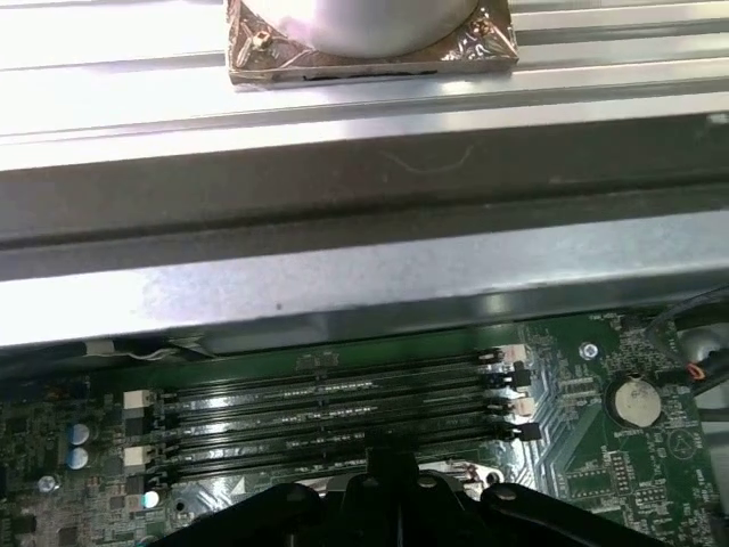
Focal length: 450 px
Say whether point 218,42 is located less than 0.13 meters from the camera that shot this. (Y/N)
N.
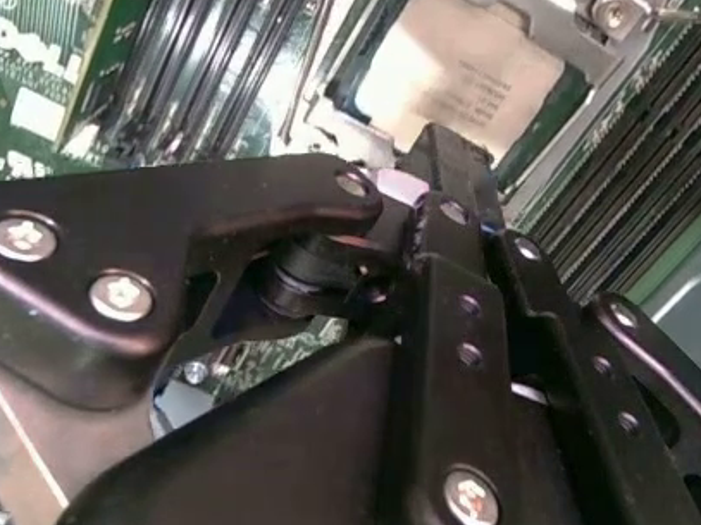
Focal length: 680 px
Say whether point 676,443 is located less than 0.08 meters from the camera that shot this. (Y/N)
N.
